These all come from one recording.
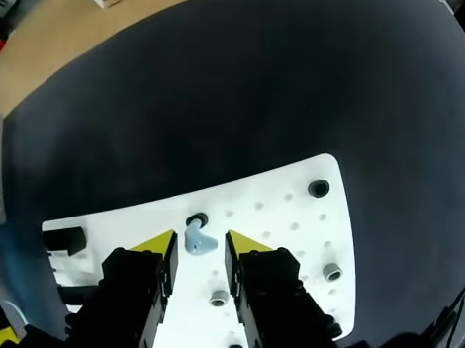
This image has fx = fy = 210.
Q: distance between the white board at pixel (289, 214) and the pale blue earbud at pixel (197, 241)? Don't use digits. six centimetres
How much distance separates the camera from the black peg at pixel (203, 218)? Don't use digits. thirteen centimetres
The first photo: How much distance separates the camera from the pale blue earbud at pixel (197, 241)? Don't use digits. ten centimetres
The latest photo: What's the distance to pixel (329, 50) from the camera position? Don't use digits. fourteen centimetres
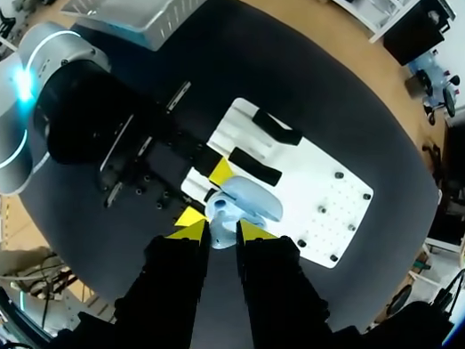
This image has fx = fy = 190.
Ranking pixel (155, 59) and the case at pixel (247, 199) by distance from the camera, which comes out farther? pixel (155, 59)
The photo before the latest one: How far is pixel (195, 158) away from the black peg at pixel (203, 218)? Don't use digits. four centimetres
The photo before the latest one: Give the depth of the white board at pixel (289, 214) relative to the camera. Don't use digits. thirteen centimetres
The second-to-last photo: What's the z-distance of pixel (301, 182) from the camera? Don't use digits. thirteen centimetres
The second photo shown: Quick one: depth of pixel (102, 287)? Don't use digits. twenty-five centimetres
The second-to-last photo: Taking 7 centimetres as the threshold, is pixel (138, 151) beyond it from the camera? yes
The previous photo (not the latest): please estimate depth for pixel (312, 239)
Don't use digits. thirteen centimetres
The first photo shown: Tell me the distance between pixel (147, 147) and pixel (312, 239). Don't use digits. fourteen centimetres
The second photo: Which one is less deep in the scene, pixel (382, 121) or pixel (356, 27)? pixel (382, 121)
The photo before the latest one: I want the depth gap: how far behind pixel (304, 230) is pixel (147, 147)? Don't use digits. two centimetres
